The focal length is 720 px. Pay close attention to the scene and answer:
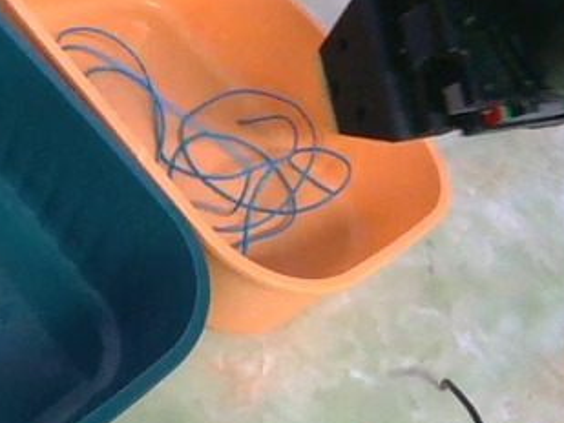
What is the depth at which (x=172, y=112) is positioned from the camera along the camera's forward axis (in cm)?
39.8

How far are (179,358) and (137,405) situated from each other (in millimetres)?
66

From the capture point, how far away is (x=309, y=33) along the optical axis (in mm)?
404

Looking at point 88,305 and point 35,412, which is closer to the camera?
point 35,412

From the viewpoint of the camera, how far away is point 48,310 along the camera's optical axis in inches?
11.31

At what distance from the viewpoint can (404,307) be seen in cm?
40.0

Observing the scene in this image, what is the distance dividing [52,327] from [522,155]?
39.2cm

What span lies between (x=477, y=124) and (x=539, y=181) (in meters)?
0.305

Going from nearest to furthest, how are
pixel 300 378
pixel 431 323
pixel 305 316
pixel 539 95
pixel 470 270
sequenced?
pixel 539 95 < pixel 300 378 < pixel 305 316 < pixel 431 323 < pixel 470 270

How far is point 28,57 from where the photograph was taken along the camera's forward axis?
28.4 centimetres

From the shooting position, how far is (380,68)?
27.0 centimetres

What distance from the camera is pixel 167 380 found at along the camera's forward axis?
30.3 cm

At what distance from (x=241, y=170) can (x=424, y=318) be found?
0.127 meters

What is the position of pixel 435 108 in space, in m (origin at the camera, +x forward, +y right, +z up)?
(0.266, 0.053, 0.037)

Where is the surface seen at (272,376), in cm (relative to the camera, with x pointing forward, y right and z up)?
(33.1, -0.5, -7.6)

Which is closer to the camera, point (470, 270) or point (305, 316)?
point (305, 316)

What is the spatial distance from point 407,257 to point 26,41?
0.803ft

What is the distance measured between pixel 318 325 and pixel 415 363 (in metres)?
0.056

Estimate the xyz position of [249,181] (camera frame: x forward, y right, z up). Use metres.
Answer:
(0.393, -0.019, 0.016)

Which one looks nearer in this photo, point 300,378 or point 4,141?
point 4,141

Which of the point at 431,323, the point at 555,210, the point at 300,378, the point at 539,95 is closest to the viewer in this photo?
the point at 539,95

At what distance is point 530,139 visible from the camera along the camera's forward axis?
0.577m

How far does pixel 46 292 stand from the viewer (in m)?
0.291
